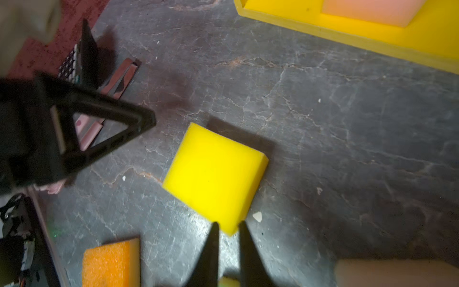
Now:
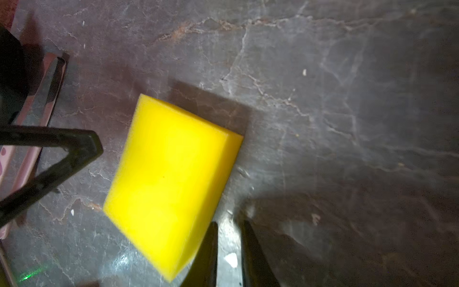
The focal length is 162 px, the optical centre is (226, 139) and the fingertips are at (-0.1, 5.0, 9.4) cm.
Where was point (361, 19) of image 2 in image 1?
[355, 76]
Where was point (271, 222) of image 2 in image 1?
[289, 192]
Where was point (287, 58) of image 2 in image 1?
[309, 90]
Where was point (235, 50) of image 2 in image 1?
[275, 80]
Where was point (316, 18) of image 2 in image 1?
[329, 70]
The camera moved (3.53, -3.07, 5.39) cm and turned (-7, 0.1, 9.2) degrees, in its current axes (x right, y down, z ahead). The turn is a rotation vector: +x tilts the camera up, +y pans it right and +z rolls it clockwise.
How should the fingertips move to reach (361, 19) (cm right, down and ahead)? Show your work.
Same point in image 1: (355, 76)
Lens distortion: small, but non-square pixels can throw off triangulation
Estimated depth ≈ 8.8 cm
Right of the camera ≈ 7.4 cm
Down from the camera ≈ -6.1 cm
Offset = (right, down, depth) - fingertips = (7.4, -6.1, 8.8) - (-0.1, 5.0, 9.4) = (7.5, -11.1, -0.6) cm
Would the fingertips close on that exact spot? no
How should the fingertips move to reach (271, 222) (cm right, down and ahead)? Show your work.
Same point in image 1: (289, 192)
Lens distortion: small
Corrected for the turn = (289, 192) rotated by (7, -0.1, -9.2) degrees = (293, 161)
Parallax in y = 161 - 222 = -61 px
Pixels from centre = 161 - 139 = 22 px
Depth = (focal length * move down - pixels from centre * move ahead) / parallax = (162 * (-3.07) - 22 * 5.39) / (-61) = (-497.34 - 118.58) / (-61) = -615.92 / (-61) = 10.1 cm
Right of the camera ≈ 2.8 cm
Down from the camera ≈ 4.9 cm
Offset = (right, down, depth) - fingertips = (2.8, 4.9, 10.1) - (-0.1, 5.0, 9.4) = (2.9, -0.1, 0.7) cm
Would the fingertips close on that exact spot? maybe
